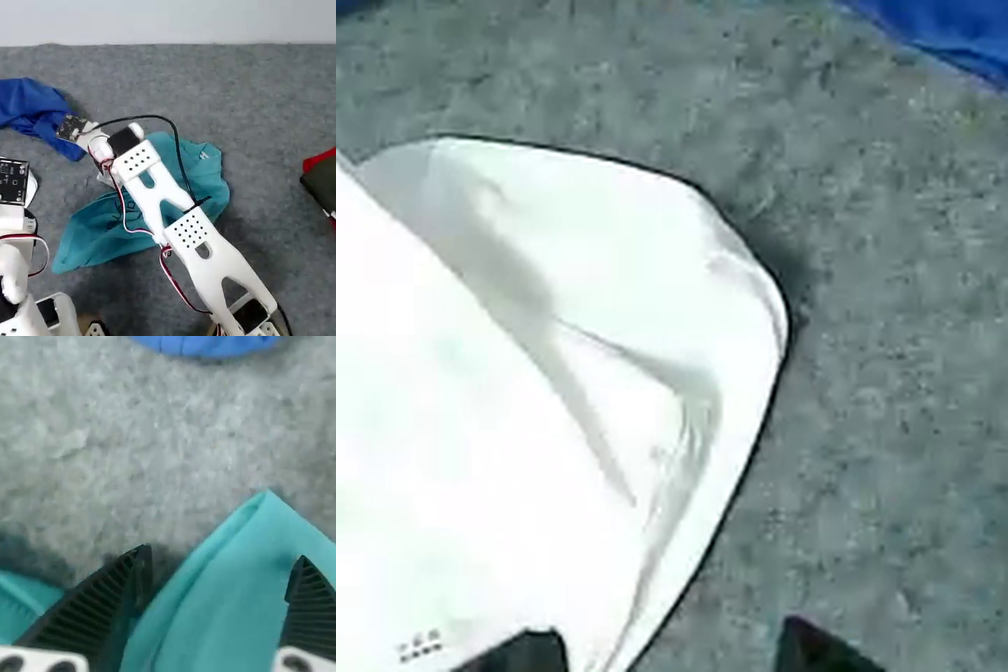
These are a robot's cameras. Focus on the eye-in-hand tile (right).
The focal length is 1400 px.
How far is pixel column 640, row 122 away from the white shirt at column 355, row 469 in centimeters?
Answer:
10.3
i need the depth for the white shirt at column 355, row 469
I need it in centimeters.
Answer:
29.0
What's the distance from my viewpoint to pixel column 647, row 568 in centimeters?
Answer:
27.7
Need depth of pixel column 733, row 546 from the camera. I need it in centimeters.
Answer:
28.0
